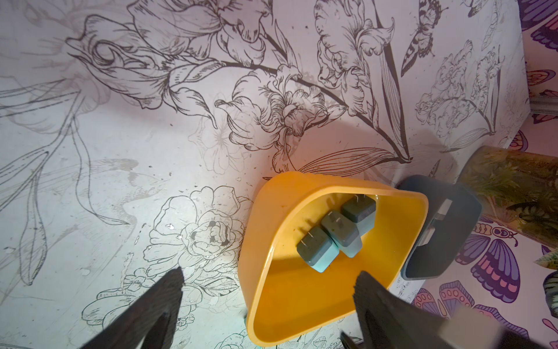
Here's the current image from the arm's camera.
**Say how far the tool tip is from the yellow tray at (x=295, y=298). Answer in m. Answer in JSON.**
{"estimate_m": 0.170}

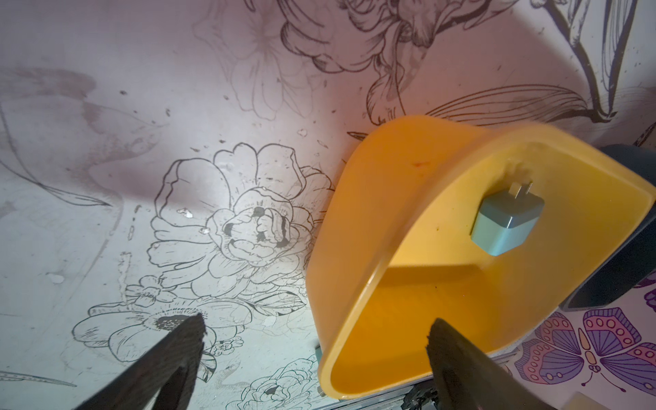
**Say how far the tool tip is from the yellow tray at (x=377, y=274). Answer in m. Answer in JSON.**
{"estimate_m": 0.036}

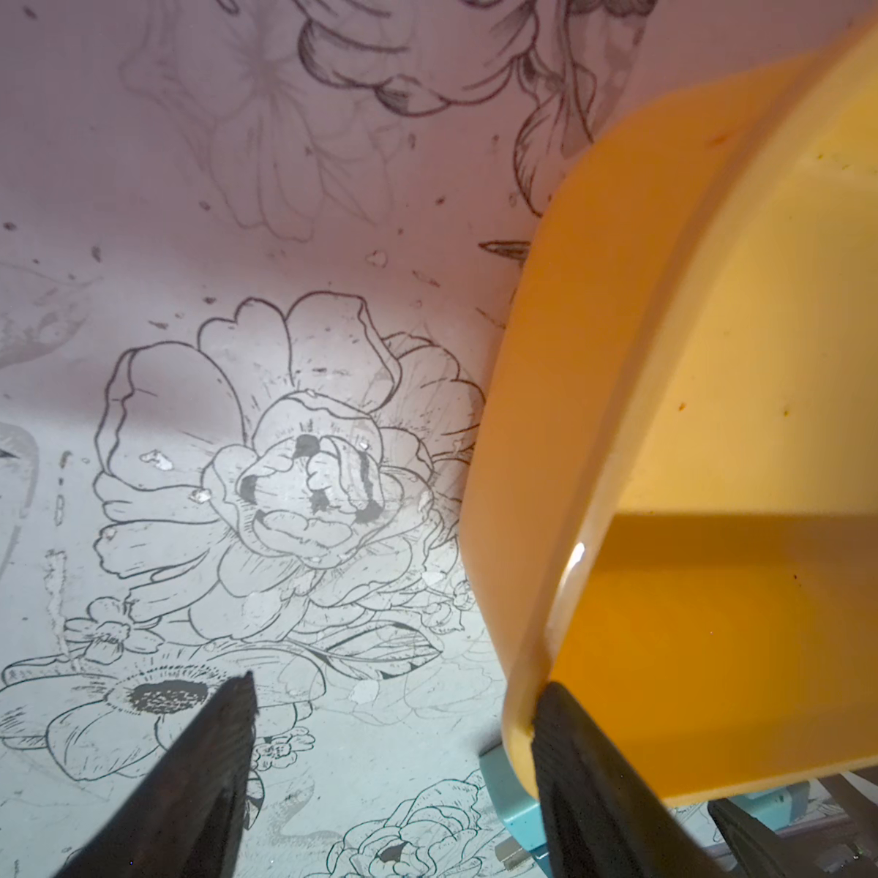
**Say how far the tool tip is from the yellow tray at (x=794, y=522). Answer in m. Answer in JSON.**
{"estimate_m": 0.194}

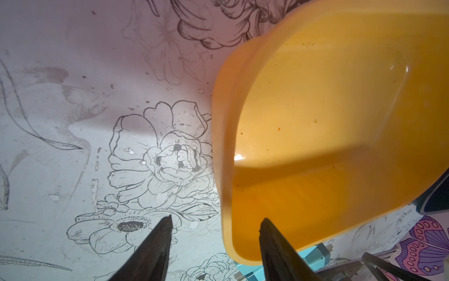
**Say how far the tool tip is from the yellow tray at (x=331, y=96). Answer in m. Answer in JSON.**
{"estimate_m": 0.159}

